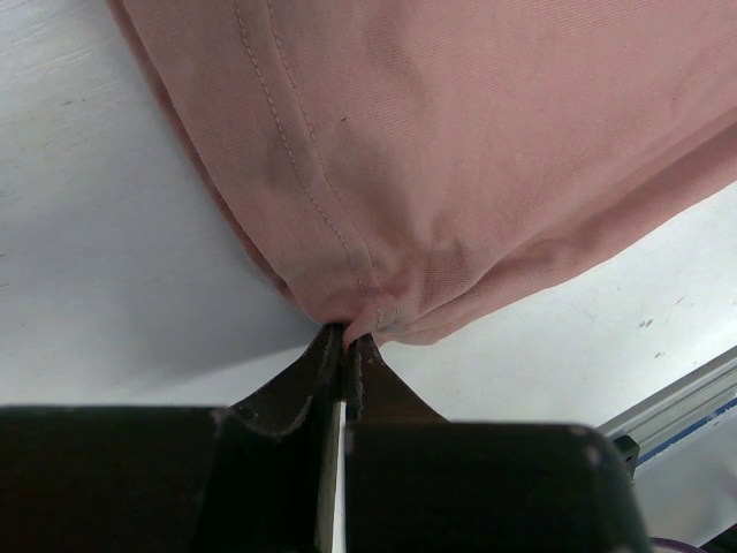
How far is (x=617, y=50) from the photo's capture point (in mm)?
132

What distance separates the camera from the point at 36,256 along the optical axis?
105 millimetres

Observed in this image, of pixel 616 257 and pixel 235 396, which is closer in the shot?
pixel 235 396

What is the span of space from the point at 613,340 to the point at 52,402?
9.47 inches

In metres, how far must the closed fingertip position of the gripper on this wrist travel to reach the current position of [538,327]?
0.096

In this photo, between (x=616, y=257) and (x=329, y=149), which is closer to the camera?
(x=329, y=149)

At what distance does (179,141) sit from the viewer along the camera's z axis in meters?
0.102

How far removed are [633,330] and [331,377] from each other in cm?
20.1

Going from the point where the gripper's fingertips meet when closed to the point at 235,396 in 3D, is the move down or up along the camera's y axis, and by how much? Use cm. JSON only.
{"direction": "down", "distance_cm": 2.2}

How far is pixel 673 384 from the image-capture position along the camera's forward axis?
0.962ft

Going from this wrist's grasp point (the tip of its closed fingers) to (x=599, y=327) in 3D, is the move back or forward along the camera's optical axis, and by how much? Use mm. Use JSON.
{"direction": "forward", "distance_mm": 70}

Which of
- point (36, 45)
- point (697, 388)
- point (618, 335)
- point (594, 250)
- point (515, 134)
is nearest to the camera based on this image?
point (36, 45)

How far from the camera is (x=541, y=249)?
0.161 m

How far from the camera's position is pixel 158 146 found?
10.2 centimetres

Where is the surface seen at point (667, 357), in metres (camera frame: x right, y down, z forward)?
(0.181, 0.047, 0.268)

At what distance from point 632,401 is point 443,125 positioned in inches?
9.85

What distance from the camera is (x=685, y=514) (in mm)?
474

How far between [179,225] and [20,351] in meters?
0.054

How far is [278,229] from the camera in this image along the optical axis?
0.121m

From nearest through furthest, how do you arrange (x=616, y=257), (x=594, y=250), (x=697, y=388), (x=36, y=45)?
1. (x=36, y=45)
2. (x=594, y=250)
3. (x=616, y=257)
4. (x=697, y=388)

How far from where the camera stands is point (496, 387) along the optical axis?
0.701 ft

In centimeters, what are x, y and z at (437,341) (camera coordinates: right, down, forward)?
(2.7, 2.4, 17.4)

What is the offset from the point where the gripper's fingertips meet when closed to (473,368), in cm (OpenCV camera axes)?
(5.3, 2.1, 4.9)

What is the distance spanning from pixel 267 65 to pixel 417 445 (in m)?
0.092

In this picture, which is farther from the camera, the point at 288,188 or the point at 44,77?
the point at 288,188

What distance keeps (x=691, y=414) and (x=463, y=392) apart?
0.239 metres

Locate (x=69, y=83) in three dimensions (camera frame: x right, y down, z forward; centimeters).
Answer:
(-6.0, -3.9, 9.0)
